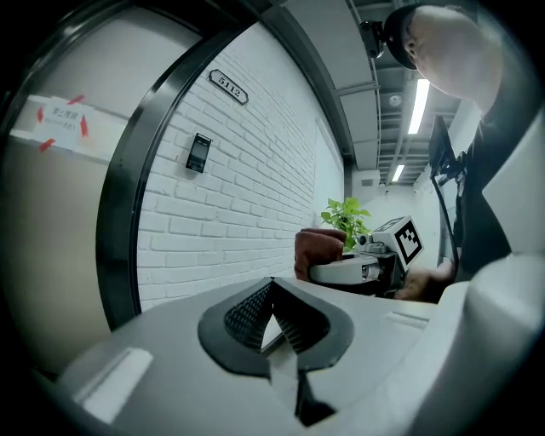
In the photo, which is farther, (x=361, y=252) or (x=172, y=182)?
(x=172, y=182)

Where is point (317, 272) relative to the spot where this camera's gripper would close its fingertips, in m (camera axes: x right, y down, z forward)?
(0.053, 0.025, 0.055)

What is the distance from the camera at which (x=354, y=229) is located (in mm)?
1259

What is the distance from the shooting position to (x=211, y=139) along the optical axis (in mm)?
485

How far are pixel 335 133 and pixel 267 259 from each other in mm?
3258

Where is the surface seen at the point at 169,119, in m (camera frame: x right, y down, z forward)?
(-0.381, -0.356, 0.324)

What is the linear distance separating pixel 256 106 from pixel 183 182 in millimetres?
675

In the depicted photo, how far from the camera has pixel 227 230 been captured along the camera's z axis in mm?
586

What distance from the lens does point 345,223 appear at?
1.28 m

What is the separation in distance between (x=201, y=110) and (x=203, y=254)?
629 mm

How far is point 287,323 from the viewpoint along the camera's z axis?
81mm

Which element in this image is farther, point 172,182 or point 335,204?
point 335,204

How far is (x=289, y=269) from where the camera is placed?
42.45 inches

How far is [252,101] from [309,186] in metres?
0.95

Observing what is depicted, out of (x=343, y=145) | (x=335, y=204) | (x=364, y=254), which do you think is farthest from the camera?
(x=343, y=145)

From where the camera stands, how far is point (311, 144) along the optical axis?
1370 millimetres

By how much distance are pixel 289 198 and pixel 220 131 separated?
674 millimetres

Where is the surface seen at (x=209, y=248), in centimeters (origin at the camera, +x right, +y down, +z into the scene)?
(-27.7, 13.6, 51.3)

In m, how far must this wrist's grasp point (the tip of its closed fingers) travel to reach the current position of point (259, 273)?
0.74

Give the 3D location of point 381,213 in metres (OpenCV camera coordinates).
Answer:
(3.981, -0.129, 3.939)

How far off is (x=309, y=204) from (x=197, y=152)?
45.39 inches

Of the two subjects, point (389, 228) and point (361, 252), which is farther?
point (361, 252)

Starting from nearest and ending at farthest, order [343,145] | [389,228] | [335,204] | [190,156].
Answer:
1. [389,228]
2. [190,156]
3. [335,204]
4. [343,145]

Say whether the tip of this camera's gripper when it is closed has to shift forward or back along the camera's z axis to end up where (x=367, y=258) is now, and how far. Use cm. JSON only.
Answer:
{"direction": "forward", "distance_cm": 4.5}

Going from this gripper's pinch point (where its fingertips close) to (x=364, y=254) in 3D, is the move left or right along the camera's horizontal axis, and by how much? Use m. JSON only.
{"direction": "right", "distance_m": 0.146}

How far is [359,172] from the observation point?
3.35 m

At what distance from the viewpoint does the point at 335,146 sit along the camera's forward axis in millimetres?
2634
